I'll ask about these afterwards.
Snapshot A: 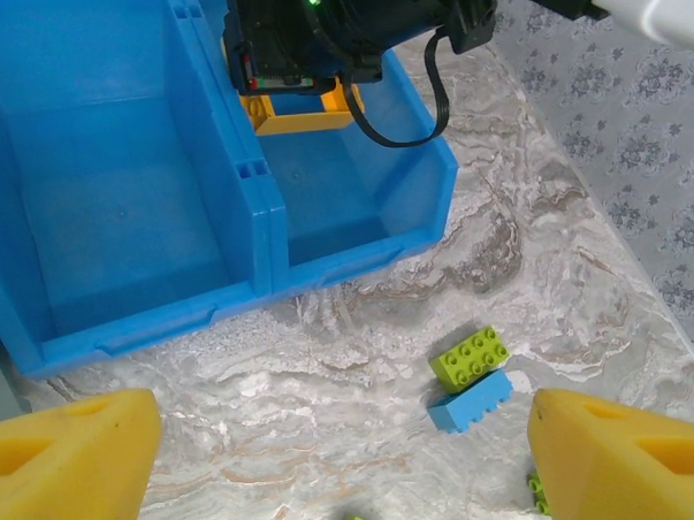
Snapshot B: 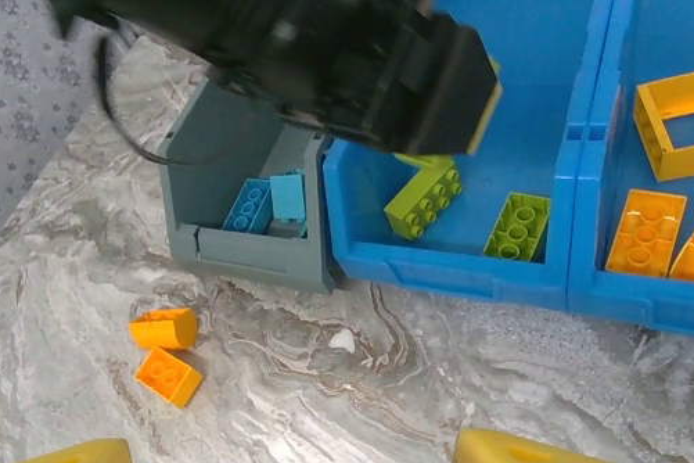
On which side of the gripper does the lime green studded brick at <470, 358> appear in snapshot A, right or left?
Right
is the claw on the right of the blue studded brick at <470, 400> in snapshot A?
Nope
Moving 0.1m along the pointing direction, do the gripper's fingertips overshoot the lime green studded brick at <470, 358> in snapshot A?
Nope
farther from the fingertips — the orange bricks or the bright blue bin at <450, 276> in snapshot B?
The orange bricks
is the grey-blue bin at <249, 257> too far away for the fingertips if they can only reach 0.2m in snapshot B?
Yep
